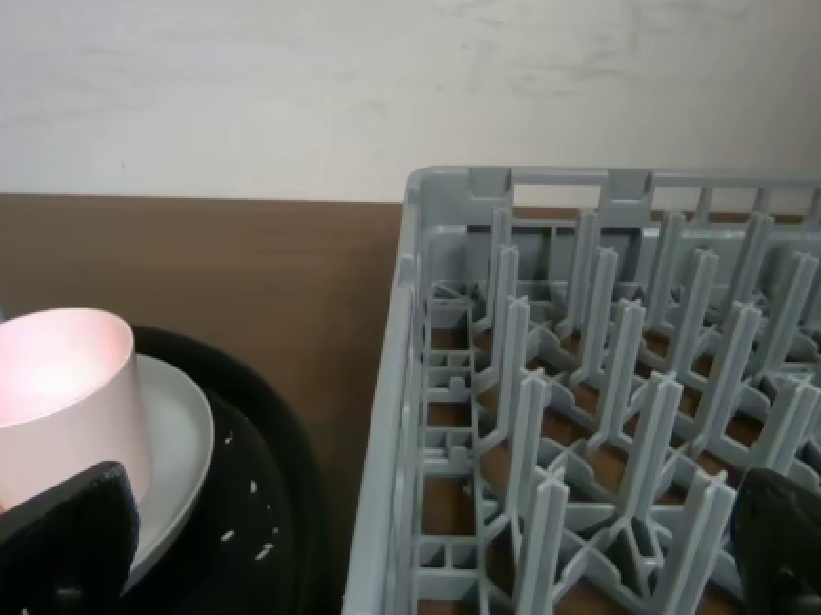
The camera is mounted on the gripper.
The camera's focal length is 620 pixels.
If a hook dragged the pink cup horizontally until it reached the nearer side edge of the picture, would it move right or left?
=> Left
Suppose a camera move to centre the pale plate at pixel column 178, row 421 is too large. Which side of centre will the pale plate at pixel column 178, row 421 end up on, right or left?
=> Right
